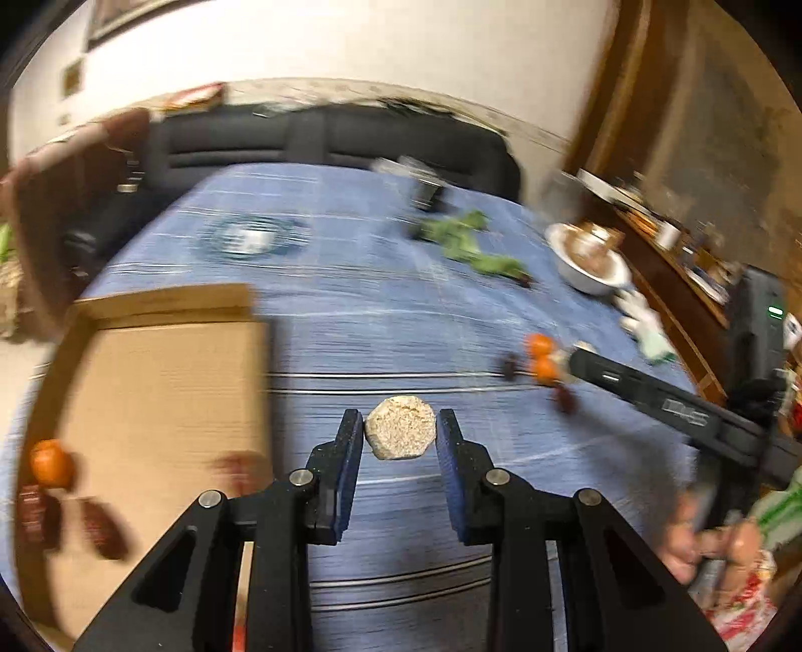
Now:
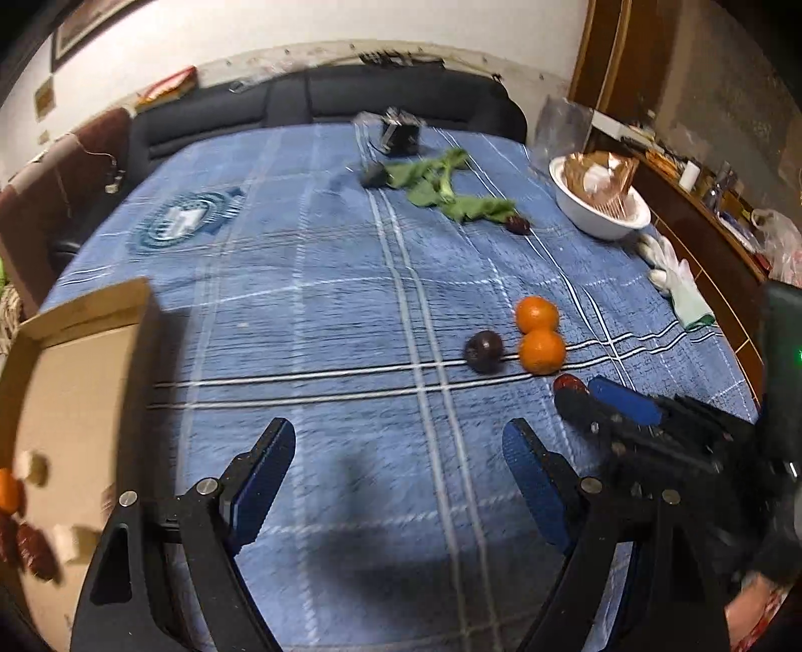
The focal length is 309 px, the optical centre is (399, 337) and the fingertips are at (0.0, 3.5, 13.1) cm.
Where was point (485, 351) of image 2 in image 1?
[511, 366]
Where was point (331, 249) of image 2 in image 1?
[393, 286]
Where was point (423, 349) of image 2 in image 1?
[468, 363]
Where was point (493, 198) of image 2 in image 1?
[508, 258]
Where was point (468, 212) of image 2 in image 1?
[488, 268]
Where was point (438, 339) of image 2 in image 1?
[477, 358]
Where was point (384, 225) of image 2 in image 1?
[429, 272]
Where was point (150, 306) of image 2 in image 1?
[251, 309]
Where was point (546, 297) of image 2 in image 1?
[546, 335]
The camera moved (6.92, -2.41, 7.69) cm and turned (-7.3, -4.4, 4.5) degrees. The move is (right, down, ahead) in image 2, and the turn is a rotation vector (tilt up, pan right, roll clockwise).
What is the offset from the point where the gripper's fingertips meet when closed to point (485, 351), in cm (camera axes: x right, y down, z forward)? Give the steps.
In image 1: (511, 366)
Lens distortion: too large to triangulate
Depth ≈ 17.6 cm
Right of the camera ≈ 5.1 cm
Down from the camera ≈ 0.8 cm
Offset = (right, down, depth) − fingertips = (5.1, 0.8, 17.6) − (0.0, 3.5, 13.1) = (5.1, -2.7, 4.5) cm
Between the fingers? no
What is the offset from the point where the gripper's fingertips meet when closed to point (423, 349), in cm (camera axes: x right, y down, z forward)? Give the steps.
In image 1: (468, 363)
Lens distortion: small
Corrected for the turn = (468, 363) rotated by (7.3, 4.4, -4.5) degrees = (494, 317)
Parallax in x = 494 − 423 = 71 px
Pixels from centre = 494 − 399 = 95 px
Depth = (focal length × move right − pixels from centre × move ahead) / parallax = (309 × 6.92 − 95 × 7.69) / 71 = (2138.28 − 730.55) / 71 = 1407.73 / 71 = 19.8 cm
Right of the camera = (x − centre x) × depth / focal length = (423 − 399) × 19.8 / 309 = 1.5 cm
Down from the camera = (y − centre y) × depth / focal length = (349 − 337) × 19.8 / 309 = 0.8 cm
Offset = (right, down, depth) − fingertips = (1.5, 0.8, 19.8) − (0.0, 3.5, 13.1) = (1.5, -2.7, 6.7) cm
Between the fingers? no
